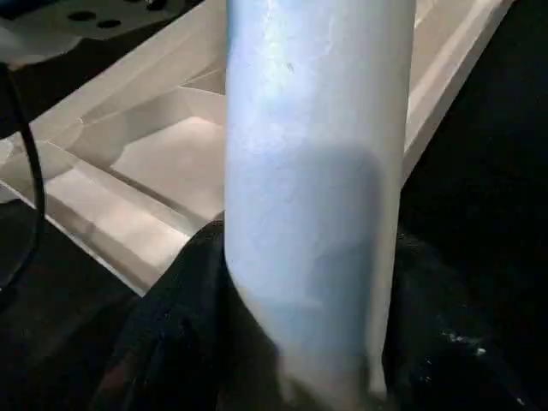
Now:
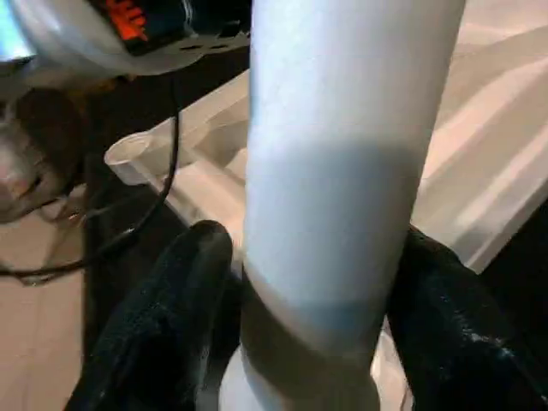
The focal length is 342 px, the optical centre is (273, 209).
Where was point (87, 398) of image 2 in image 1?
on the gripper
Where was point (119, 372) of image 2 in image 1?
on the gripper
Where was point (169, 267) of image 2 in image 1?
on the gripper
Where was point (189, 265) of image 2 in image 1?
on the gripper
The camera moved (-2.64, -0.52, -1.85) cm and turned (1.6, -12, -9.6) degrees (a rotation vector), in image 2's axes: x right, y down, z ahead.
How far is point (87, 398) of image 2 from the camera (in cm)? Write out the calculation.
In image 1: it moves with the camera, so can't triangulate
Depth by eye ≈ 5.3 cm
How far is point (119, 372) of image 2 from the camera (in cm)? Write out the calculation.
In image 1: it moves with the camera, so can't triangulate
Depth by eye ≈ 5.6 cm
